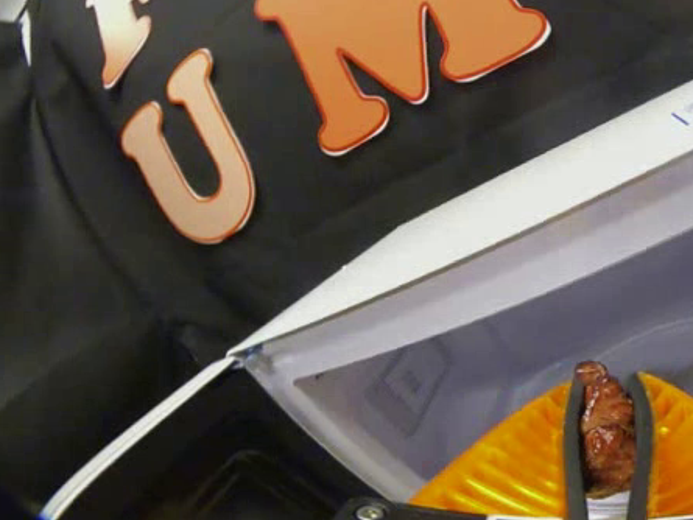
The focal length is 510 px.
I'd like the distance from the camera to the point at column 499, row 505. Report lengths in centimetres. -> ~8.6 cm
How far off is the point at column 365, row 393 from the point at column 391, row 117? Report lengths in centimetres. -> ~43.9 cm
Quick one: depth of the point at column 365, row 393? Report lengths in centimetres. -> ~32.5 cm
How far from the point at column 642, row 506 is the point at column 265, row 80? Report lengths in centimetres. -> ~71.6 cm
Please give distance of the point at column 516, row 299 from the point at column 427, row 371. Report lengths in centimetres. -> ~24.7 cm
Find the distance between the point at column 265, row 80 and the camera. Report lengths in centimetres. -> ~68.0 cm
